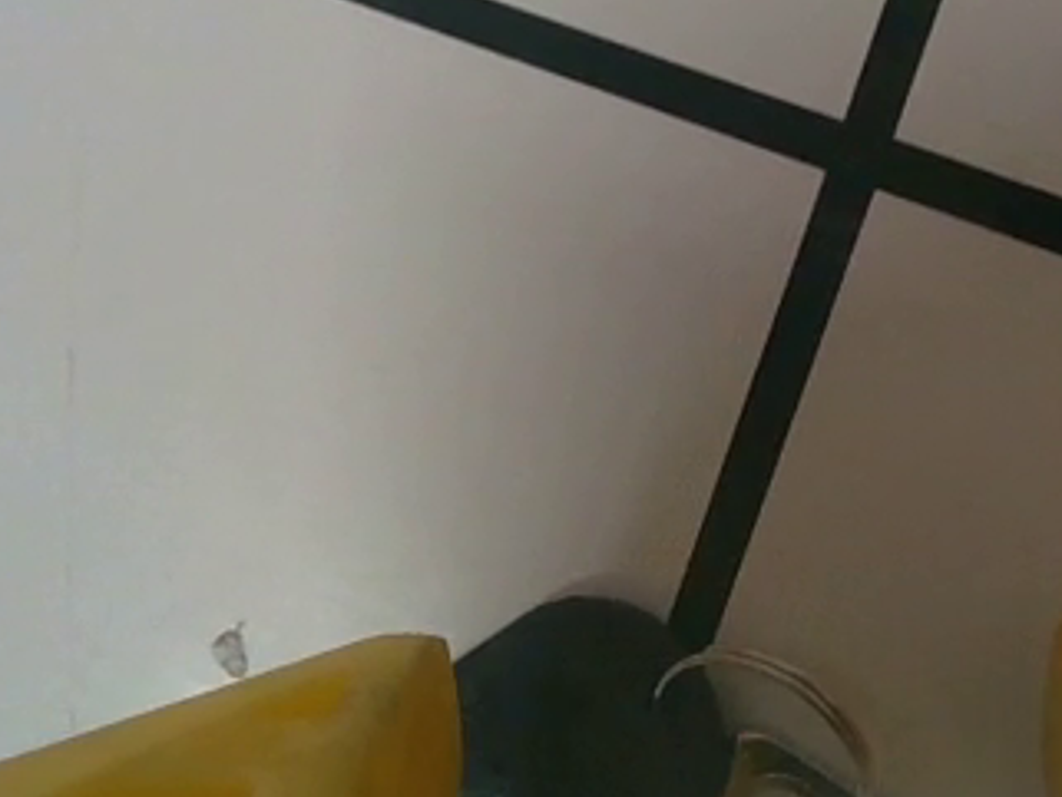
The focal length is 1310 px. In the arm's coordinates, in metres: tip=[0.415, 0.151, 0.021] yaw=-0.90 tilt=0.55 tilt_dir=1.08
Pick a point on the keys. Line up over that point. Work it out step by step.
Keys: at (574, 765)
Where the gripper would land: (768, 672)
Offset right in the picture ≈ -0.016 m
Offset up in the picture ≈ -0.007 m
Picture right, in the arm's axes = (cos(yaw), sin(yaw)) = (cos(-0.90), sin(-0.90)) = (0.622, -0.783)
Picture up, in the arm's axes = (-sin(yaw), cos(yaw)) = (0.783, 0.622)
Move = offset right × picture right + offset up × picture up = -0.016 × (0.622, -0.783) + (-0.007) × (0.783, 0.622) = (-0.015, 0.008) m
Target = tip + move = (0.415, 0.151) + (-0.015, 0.008) = (0.400, 0.159) m
Distance to move = √((-0.015)² + 0.008²) = 0.017 m
Lined up to begin with (within 0.02 m)? 0.017 < 0.02, so yes
